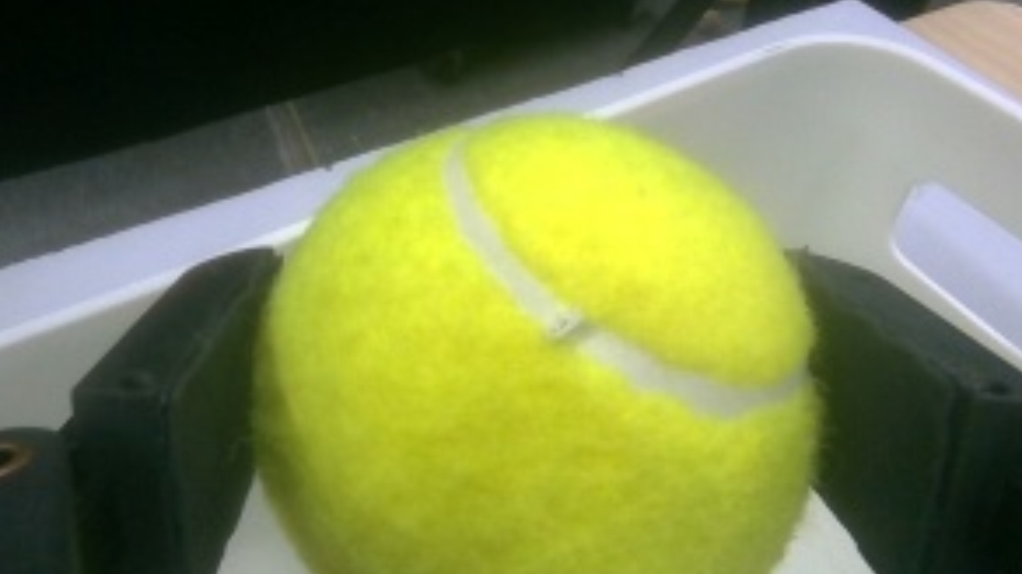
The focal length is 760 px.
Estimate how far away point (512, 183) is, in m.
0.08
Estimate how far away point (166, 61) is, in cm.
106.7
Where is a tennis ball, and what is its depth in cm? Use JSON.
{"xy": [533, 397], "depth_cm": 7.1}
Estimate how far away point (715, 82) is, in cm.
15.3
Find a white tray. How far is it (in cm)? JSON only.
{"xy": [845, 124], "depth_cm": 16.4}
